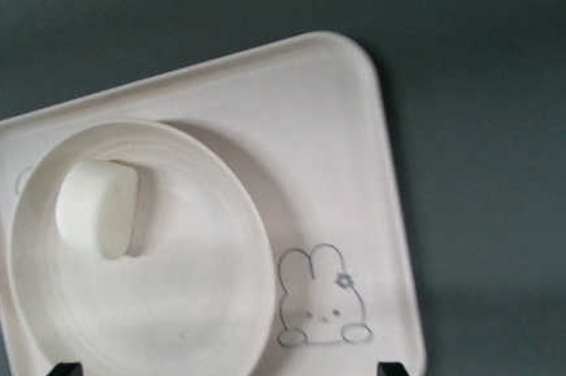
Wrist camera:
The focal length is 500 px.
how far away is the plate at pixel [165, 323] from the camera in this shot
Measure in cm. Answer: 33.6 cm.
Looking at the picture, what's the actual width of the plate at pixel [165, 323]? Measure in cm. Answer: 19.7 cm.
